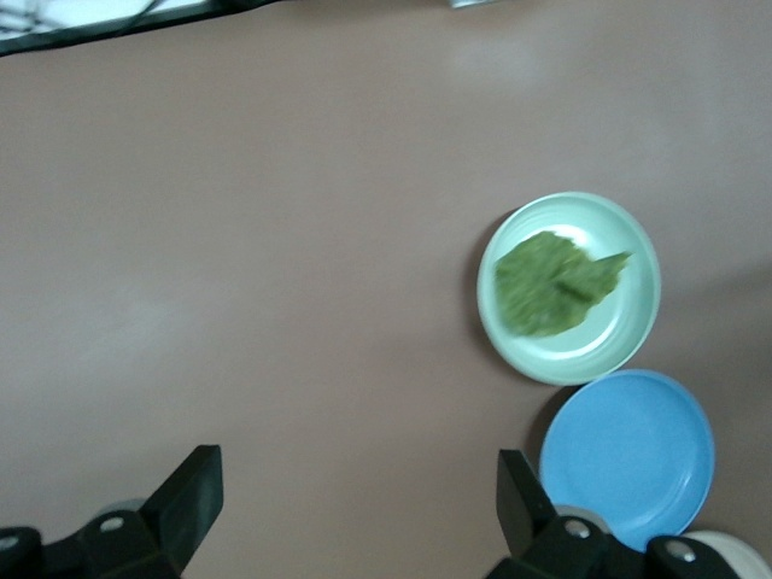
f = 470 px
Am I supposed to move up or down in my camera frame to point at the lettuce at (x=553, y=281)? -> I'd say up.
The lettuce at (x=553, y=281) - right of the hand or not? Reply YES or NO. -> YES
How far does the hand need to go straight ahead to be even with the lettuce at (x=553, y=281), in millimeters? -> Roughly 342 mm ahead of the tips.
